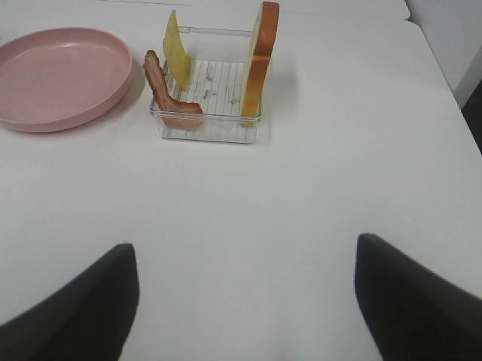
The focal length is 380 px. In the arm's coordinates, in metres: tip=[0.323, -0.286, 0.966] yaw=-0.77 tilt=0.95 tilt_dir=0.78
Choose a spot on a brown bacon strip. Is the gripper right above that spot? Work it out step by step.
Brown bacon strip: at (154, 74)
Spot straight below the gripper: (225, 360)
Offset right in the image ≈ -0.087 m
Offset up in the image ≈ 0.294 m
Image right, in the arm's axes = (cos(yaw), sin(yaw)) = (cos(-0.77), sin(-0.77)) = (0.718, -0.696)
Image up, in the arm's axes = (-sin(yaw), cos(yaw)) = (0.696, 0.718)
Move = offset right · image right + offset up · image up = -0.087 · (0.718, -0.696) + 0.294 · (0.696, 0.718) = (0.142, 0.272) m
New position = tip + move = (0.323, -0.286) + (0.142, 0.272) = (0.465, -0.014) m
Distance to move = √(0.142² + 0.272²) = 0.307 m
Lined up (within 0.02 m)? 0.307 ≥ 0.02, so no
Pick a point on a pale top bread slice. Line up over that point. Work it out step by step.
Pale top bread slice: at (265, 28)
Spot straight below the gripper: (225, 360)
Offset right in the image ≈ 0.037 m
Offset up in the image ≈ 0.308 m
Image right, in the arm's axes = (cos(yaw), sin(yaw)) = (cos(-0.77), sin(-0.77)) = (0.718, -0.696)
Image up, in the arm's axes = (-sin(yaw), cos(yaw)) = (0.696, 0.718)
Move = offset right · image right + offset up · image up = 0.037 · (0.718, -0.696) + 0.308 · (0.696, 0.718) = (0.241, 0.195) m
New position = tip + move = (0.323, -0.286) + (0.241, 0.195) = (0.564, -0.091) m
Distance to move = √(0.241² + 0.195²) = 0.310 m
Lined up before moving (within 0.02 m)? 0.310 ≥ 0.02, so no
